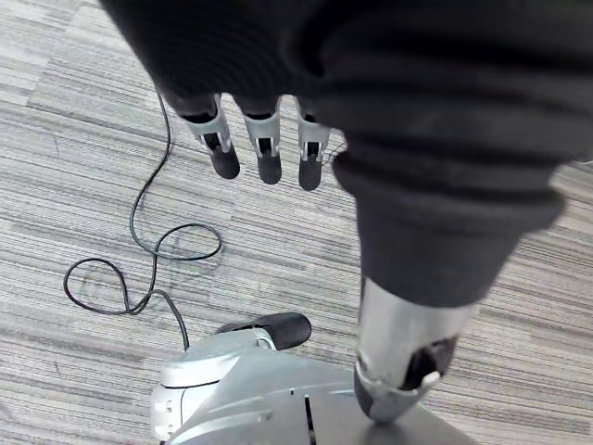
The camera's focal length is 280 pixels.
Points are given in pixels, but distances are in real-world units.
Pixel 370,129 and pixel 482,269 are 3.8 centimeters apart.
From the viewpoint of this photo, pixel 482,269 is 6.0 centimeters away.
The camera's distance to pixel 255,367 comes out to 19.7 centimeters.
